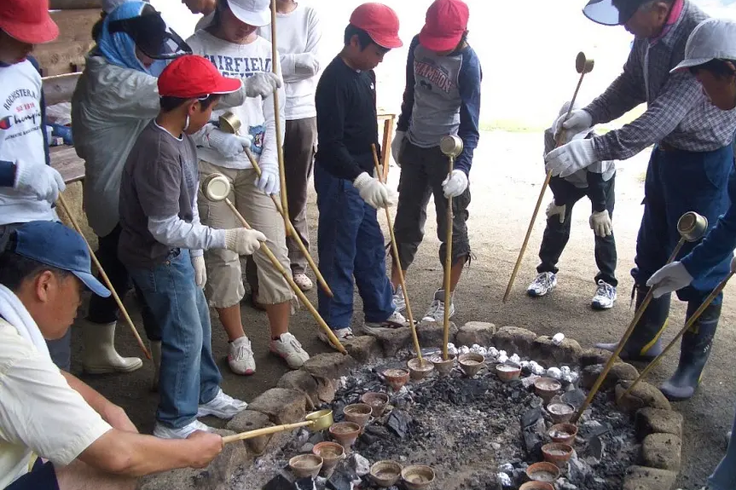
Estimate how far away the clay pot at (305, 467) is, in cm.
321.0
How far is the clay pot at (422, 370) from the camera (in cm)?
408.6
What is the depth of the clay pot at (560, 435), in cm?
344.3
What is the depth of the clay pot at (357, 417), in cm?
361.7
